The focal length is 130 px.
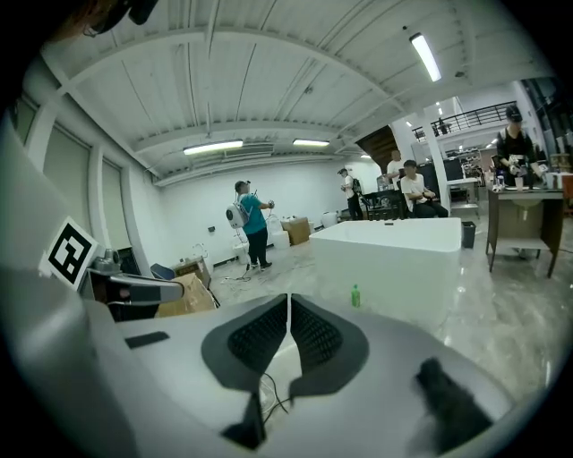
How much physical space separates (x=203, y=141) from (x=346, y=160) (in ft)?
18.965

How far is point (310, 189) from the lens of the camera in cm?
485.1

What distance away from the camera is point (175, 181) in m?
2.757

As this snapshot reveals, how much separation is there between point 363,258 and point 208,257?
3.439 metres

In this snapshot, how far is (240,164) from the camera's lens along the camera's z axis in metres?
3.372

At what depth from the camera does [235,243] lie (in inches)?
143.56

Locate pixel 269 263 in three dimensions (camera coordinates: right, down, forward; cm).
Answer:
(-38.1, 69.4, 261.9)

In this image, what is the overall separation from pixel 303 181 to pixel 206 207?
10.866 feet

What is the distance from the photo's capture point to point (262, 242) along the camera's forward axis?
2.405m

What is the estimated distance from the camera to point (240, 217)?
2061 millimetres

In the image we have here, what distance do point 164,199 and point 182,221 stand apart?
0.849m

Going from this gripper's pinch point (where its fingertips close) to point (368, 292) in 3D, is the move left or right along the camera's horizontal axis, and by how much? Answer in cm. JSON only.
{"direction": "right", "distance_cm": 72.1}

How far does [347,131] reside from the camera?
3.436 meters

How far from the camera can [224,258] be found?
11.798 feet

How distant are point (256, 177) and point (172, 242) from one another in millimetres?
3116

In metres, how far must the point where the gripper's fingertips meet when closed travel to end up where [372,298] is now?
1.310

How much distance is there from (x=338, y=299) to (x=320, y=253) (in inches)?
21.93

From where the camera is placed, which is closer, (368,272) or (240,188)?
(368,272)

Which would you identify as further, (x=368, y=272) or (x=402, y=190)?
(x=402, y=190)

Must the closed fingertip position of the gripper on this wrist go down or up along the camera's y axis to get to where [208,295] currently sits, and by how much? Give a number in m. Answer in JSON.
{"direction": "down", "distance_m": 0.541}

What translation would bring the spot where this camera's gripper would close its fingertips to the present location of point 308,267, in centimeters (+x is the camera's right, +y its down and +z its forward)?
(32.1, 57.4, 203.2)

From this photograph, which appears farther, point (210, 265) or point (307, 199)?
point (307, 199)

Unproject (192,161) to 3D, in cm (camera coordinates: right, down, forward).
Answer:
(-251.9, -174.6, 285.4)

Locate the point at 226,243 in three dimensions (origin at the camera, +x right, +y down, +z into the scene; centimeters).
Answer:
(-179.4, 43.3, 362.7)

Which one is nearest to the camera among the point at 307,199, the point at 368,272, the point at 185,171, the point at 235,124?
the point at 368,272

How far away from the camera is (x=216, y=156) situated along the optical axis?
307.4cm

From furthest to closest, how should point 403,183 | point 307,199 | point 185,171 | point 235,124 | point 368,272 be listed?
1. point 307,199
2. point 185,171
3. point 235,124
4. point 403,183
5. point 368,272
